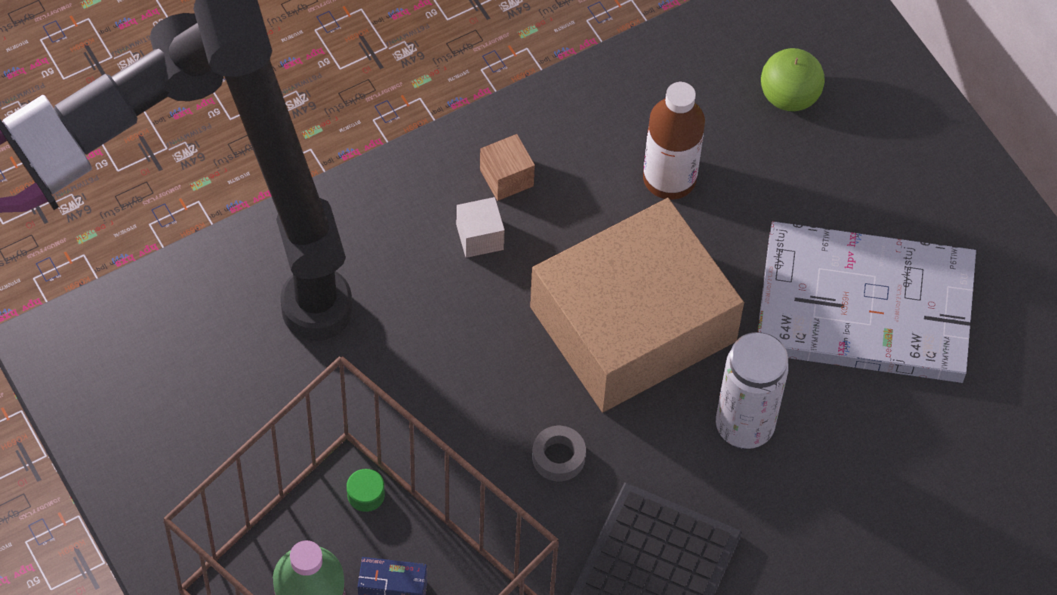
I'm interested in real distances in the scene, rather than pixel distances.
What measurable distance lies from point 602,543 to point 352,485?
26.0 cm

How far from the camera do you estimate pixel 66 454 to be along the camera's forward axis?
2.857 metres

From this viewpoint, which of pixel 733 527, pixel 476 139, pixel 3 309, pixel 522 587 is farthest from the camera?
pixel 3 309

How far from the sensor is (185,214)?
408.9 centimetres

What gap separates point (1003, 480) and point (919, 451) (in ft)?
0.297

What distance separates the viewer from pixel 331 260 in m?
2.798

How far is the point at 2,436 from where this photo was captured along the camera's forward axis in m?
3.907

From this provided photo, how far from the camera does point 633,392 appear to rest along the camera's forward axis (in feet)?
9.505

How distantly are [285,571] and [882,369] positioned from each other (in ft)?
2.262

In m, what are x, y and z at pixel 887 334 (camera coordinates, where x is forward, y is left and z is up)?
(2.924, -0.377, -0.039)

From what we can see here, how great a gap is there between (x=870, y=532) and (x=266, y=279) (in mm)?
690

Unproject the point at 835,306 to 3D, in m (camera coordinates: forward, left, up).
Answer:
(2.940, -0.324, -0.009)

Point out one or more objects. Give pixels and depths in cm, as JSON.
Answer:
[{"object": "cube", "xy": [506, 167], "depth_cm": 298.7}]

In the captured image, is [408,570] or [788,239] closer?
[408,570]

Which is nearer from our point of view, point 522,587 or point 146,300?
point 522,587

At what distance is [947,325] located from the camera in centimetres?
293.1

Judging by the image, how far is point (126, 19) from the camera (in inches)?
167.42

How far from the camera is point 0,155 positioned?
13.548 ft
